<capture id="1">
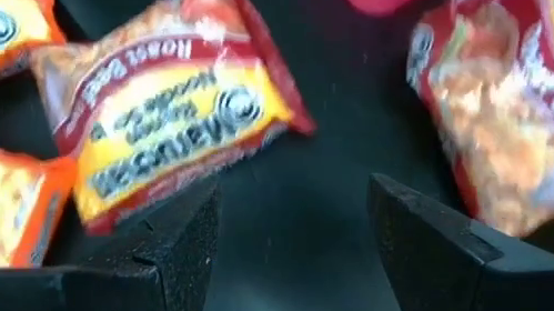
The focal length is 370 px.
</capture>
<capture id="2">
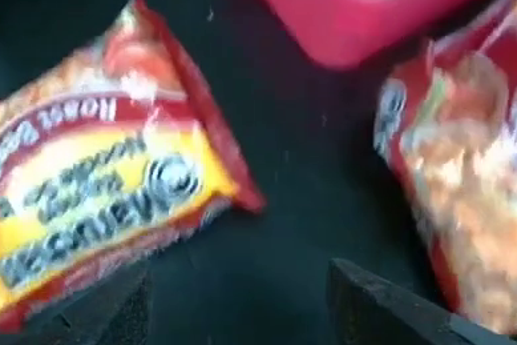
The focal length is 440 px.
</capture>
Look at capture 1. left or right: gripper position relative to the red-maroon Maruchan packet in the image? Left
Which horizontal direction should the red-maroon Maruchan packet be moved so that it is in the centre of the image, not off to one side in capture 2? Left
